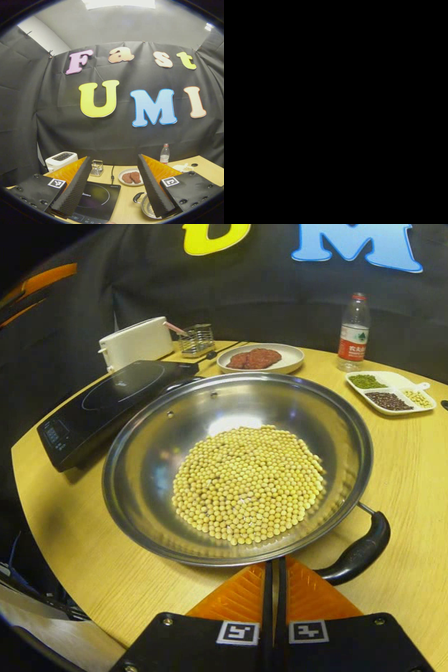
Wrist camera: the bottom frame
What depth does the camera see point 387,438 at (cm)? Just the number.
26.1
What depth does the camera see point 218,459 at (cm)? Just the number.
25.8
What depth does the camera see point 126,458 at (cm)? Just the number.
23.4
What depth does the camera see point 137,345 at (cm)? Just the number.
58.4
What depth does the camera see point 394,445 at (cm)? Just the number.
24.9
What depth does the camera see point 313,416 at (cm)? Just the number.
24.0
